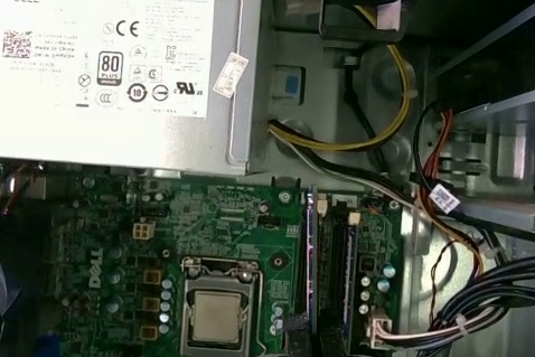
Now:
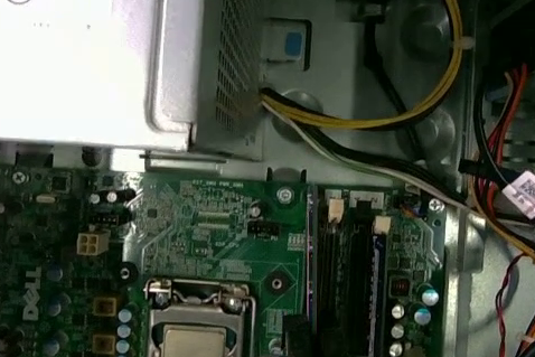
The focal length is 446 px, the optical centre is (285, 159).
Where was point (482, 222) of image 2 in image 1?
[427, 217]
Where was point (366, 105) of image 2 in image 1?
[345, 131]
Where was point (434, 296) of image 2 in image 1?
[392, 270]
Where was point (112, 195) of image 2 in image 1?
[159, 195]
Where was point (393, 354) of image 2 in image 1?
[362, 312]
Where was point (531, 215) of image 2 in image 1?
[447, 212]
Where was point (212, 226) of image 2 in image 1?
[231, 219]
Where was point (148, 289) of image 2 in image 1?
[184, 264]
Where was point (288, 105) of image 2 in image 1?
[288, 132]
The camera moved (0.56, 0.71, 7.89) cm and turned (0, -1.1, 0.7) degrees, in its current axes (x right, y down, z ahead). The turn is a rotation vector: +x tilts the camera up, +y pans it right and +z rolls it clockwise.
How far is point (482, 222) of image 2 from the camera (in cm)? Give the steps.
Same point in image 1: (427, 217)
Lens distortion: small
Without the rotation = (427, 217) rotated by (0, 1.1, -0.7) degrees = (437, 216)
Parallax in x = 437 - 482 = -45 px
Pixels from centre = 437 - 285 = 152 px
Depth = (focal length * move right - pixels from centre * move ahead) / parallax = (446 * 0.56 - 152 * 7.89) / (-45) = (249.76 - 1199.28) / (-45) = -949.52 / (-45) = 21.1 cm
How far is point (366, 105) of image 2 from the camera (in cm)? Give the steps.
Same point in image 1: (345, 131)
Lens distortion: small
Without the rotation = (345, 131) rotated by (0, 1.1, -0.7) degrees = (353, 130)
Parallax in y = 130 - 105 = 25 px
Pixels from centre = 130 - 159 = -29 px
Depth = (focal length * move down - pixels from centre * move ahead) / parallax = (446 * 0.71 - (-29) * 7.89) / 25 = (316.66 - (-228.81)) / 25 = 545.47 / 25 = 21.8 cm
